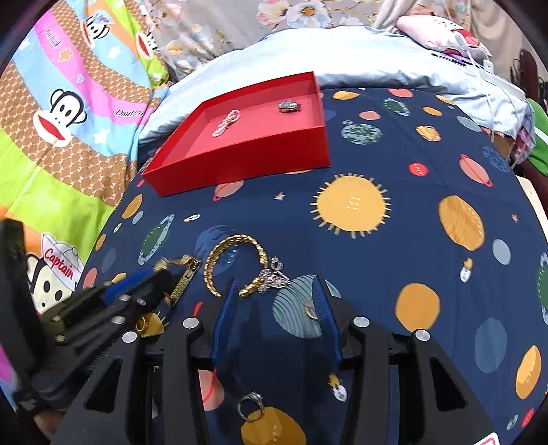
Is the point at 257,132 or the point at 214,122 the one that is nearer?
the point at 257,132

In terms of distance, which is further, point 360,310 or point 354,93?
point 354,93

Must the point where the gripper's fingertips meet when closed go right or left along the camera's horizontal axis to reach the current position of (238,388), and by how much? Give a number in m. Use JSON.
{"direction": "left", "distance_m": 0.028}

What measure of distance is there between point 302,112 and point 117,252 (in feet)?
1.18

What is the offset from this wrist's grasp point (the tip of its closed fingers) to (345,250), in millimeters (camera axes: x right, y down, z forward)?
(53, -21, 29)

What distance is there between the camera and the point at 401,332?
0.11 meters

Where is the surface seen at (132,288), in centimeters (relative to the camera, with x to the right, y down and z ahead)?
(-10.4, 4.2, 12.6)

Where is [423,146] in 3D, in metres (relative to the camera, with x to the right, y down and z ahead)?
(0.177, -0.101, 0.194)

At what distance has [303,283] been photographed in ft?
0.50

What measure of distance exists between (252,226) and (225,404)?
15.8cm

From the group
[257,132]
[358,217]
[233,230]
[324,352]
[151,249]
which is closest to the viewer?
[324,352]

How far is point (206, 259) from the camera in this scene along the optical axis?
7.64 inches

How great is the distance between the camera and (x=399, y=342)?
67 mm

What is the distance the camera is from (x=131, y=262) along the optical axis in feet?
0.75

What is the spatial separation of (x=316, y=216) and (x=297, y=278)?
0.190 ft

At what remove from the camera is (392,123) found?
0.758 ft

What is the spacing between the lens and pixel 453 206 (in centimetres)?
14.3

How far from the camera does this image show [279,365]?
12.4 centimetres

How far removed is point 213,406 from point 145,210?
28.1 cm

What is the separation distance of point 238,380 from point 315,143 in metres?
0.21

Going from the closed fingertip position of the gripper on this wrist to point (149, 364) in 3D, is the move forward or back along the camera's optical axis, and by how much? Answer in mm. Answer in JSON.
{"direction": "back", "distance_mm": 68}

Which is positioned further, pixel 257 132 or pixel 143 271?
pixel 257 132

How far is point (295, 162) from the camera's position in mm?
212

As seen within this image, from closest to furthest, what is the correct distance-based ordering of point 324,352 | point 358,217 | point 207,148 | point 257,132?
1. point 324,352
2. point 358,217
3. point 257,132
4. point 207,148

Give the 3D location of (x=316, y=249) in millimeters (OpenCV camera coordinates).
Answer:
(33, 15, 166)

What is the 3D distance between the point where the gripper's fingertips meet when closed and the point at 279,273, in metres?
0.03

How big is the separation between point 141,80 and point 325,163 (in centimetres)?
85.9
